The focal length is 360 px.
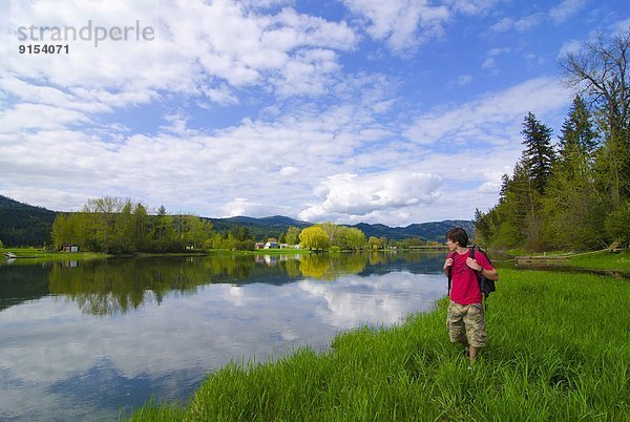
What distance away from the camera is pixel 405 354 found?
6.51 metres

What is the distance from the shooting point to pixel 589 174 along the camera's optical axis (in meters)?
28.9

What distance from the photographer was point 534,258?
1222 inches

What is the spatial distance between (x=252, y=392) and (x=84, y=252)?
85.0 meters

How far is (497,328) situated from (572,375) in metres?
2.18

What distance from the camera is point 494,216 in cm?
7644

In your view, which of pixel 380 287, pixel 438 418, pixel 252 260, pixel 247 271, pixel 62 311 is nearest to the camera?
pixel 438 418

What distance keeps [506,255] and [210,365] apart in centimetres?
5184

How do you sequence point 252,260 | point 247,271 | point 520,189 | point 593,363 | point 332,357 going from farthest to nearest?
point 252,260 → point 520,189 → point 247,271 → point 332,357 → point 593,363

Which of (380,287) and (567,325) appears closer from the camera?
(567,325)

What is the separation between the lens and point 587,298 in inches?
455

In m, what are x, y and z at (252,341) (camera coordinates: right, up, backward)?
(-1.92, -4.01, -10.95)

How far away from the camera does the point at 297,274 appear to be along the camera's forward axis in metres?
36.1

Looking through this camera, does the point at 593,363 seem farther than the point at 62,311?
No

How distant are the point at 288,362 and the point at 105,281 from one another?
2675 centimetres

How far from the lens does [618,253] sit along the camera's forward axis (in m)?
24.9

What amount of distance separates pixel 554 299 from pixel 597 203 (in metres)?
20.7

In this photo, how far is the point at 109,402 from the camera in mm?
6984

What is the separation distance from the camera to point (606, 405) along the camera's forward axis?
4152mm

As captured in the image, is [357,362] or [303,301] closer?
[357,362]

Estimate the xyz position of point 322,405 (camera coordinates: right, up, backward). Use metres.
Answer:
(0.10, -2.56, -4.70)

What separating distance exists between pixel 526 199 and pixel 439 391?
5011 cm

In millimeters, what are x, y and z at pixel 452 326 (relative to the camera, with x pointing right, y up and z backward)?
(2376, -2012, -6195)
